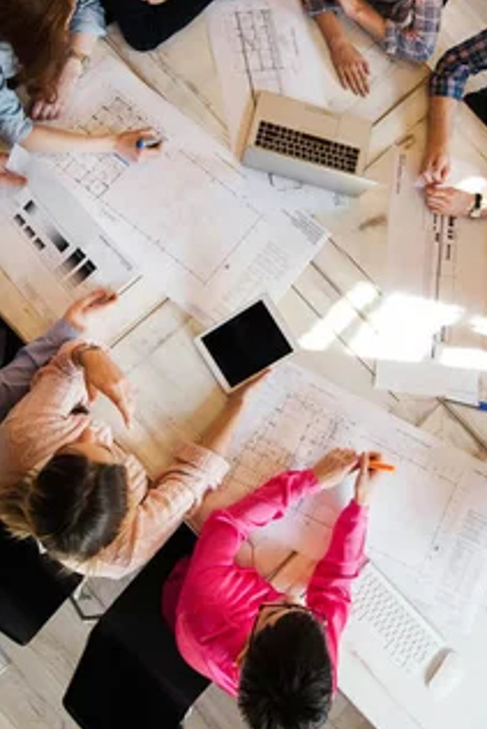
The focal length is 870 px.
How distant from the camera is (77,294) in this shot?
193 cm

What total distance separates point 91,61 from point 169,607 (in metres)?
1.30

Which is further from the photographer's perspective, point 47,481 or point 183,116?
point 183,116

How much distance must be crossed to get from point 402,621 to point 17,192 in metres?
1.26

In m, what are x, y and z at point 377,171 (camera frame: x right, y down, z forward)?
(0.33, -0.48, 2.12)

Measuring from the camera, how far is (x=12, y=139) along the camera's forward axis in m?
1.96

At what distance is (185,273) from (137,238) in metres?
0.13

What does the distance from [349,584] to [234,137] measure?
1.06 metres

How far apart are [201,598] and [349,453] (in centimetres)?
43

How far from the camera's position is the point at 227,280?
1976 mm

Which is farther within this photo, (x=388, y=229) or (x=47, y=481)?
(x=388, y=229)

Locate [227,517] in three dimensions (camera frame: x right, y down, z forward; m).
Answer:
(-0.03, 0.32, 1.83)

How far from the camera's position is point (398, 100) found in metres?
2.17

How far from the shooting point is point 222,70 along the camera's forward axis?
2.11 meters

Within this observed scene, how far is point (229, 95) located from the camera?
2094 mm

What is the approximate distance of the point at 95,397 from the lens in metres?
1.90

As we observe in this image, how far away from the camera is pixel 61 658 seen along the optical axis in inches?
105

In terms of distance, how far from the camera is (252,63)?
7.01 ft

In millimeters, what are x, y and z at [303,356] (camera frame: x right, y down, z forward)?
(138, -19, 1986)

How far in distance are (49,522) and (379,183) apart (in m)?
1.10

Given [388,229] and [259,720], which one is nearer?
[259,720]
